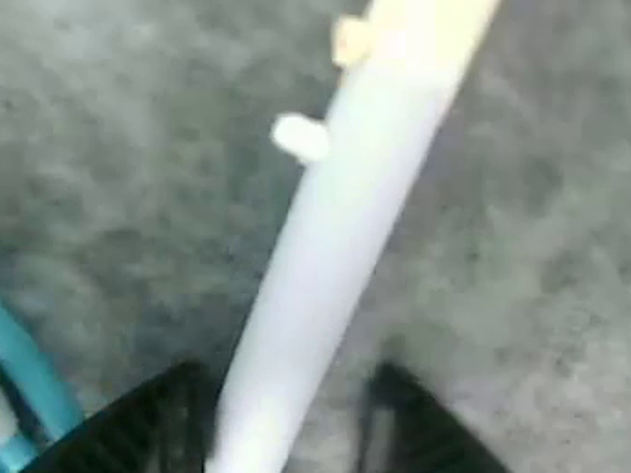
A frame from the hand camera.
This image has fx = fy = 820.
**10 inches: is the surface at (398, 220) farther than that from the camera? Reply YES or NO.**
NO

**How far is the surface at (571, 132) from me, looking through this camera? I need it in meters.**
It's about 0.104 meters away.

